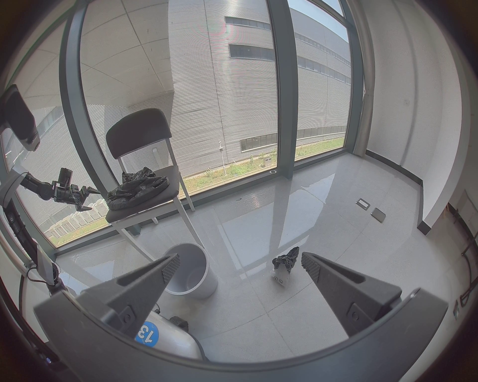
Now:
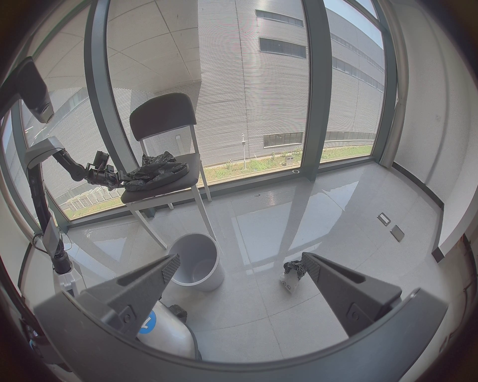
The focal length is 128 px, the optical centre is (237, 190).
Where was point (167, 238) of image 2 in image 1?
[155, 253]
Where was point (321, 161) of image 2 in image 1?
[297, 159]
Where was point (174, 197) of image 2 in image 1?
[157, 211]
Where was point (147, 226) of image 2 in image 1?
[134, 243]
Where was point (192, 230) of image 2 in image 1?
[179, 241]
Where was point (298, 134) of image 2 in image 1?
[273, 135]
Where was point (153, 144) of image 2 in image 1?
[131, 160]
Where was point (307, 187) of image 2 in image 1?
[286, 185]
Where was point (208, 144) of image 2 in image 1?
[186, 154]
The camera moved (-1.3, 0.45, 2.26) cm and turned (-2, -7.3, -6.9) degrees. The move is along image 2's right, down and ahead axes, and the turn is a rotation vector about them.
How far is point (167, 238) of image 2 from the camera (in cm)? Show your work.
In image 1: (155, 253)
Lens distortion: too large to triangulate
Depth ≈ 78.7 cm
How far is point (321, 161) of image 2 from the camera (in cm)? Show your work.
In image 1: (297, 159)
Lens distortion: too large to triangulate
Depth ≈ 127.2 cm
